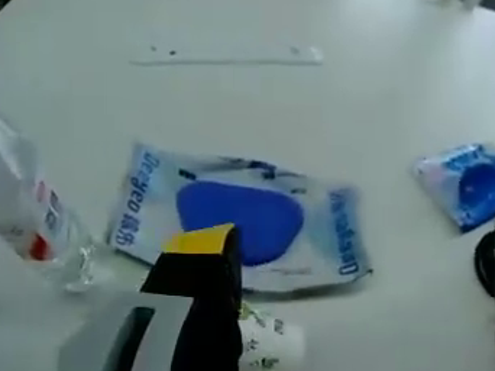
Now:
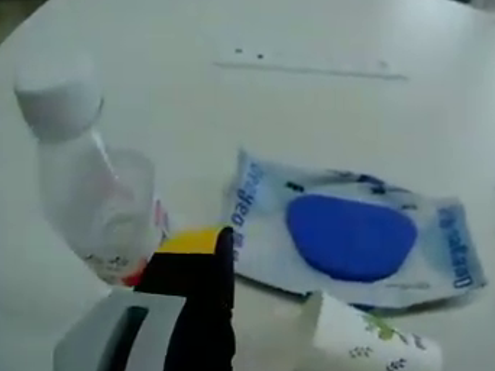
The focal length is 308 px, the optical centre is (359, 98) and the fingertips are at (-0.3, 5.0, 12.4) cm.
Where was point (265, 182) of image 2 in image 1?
[159, 171]
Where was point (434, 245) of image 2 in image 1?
[323, 230]
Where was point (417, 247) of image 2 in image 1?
[304, 231]
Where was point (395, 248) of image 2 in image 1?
[281, 233]
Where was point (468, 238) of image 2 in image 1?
[356, 223]
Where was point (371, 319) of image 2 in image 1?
[243, 303]
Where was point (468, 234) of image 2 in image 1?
[358, 218]
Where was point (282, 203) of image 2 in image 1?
[174, 190]
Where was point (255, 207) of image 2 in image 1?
[148, 195]
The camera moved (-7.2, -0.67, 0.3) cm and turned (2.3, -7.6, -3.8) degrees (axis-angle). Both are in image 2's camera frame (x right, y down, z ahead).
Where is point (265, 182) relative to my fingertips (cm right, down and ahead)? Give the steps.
Same point in image 1: (159, 171)
Lens distortion: too large to triangulate
Estimated depth ≈ 24.1 cm
Right of the camera ≈ -7.8 cm
Down from the camera ≈ 7.0 cm
From the fingertips = (right, down, depth) − fingertips = (-7.8, 7.0, 24.1) − (-0.3, 5.0, 12.4) = (-7.5, 2.0, 11.7) cm
Would closing now pinch that exact spot? no
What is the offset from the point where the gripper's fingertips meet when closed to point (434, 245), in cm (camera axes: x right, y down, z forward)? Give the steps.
Same point in image 1: (323, 230)
Lens distortion: too large to triangulate
Estimated depth ≈ 24.1 cm
Right of the camera ≈ 6.5 cm
Down from the camera ≈ 12.8 cm
From the fingertips = (right, down, depth) − fingertips = (6.5, 12.8, 24.1) − (-0.3, 5.0, 12.4) = (6.8, 7.8, 11.7) cm
Would closing now pinch that exact spot? no
